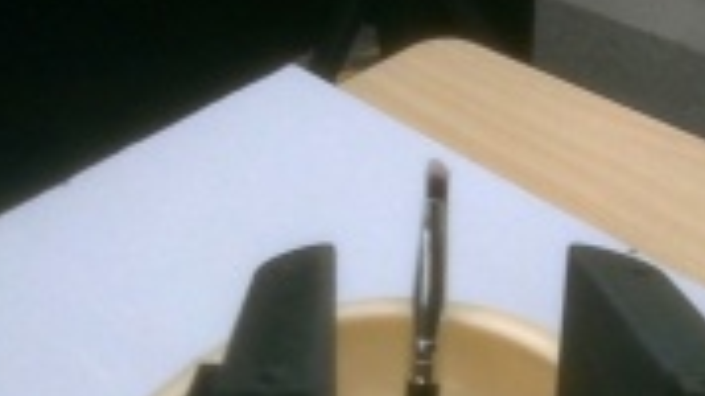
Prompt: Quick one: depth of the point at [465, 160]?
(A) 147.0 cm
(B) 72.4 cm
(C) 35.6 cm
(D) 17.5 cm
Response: C

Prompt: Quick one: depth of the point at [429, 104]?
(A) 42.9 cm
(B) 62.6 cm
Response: A

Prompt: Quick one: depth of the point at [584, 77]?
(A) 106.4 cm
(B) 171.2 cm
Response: B

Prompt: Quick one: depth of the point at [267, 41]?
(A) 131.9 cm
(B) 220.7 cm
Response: A

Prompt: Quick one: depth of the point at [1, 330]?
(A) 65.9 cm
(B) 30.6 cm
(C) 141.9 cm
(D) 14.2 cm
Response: B

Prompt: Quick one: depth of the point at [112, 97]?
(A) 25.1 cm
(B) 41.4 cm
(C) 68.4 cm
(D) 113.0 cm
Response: D

